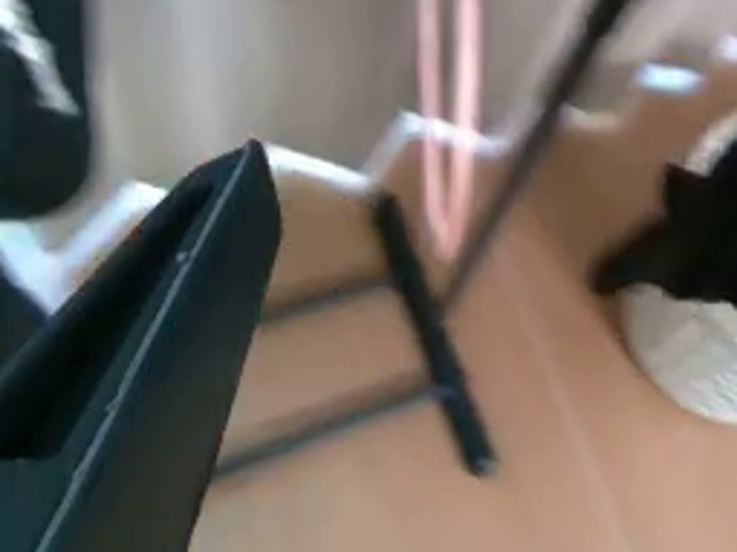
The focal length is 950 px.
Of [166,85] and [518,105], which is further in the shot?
[518,105]

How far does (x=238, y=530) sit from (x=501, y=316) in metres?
0.429

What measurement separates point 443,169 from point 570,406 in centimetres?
38.7

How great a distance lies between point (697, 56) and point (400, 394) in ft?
2.208

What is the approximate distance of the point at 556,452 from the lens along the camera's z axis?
4.075 ft

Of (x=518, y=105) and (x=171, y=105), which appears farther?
(x=518, y=105)

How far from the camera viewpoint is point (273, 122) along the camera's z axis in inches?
46.58

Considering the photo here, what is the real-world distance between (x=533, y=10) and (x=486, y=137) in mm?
317

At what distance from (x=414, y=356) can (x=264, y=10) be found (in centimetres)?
51.8

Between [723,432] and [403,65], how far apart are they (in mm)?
675

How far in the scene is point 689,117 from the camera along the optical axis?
57.48 inches

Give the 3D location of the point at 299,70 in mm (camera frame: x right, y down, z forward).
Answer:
(-73, -231, 1068)

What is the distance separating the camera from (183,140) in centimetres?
109.5

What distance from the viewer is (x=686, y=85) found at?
146.7cm

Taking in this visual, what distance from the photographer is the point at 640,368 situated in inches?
50.87

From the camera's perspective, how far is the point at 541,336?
129.8cm

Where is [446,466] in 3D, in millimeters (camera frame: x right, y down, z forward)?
(104, 243, 1226)

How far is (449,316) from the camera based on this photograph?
129.9cm

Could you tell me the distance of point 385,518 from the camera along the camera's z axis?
47.16 inches

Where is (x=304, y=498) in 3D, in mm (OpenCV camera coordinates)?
(-70, 269, 1201)
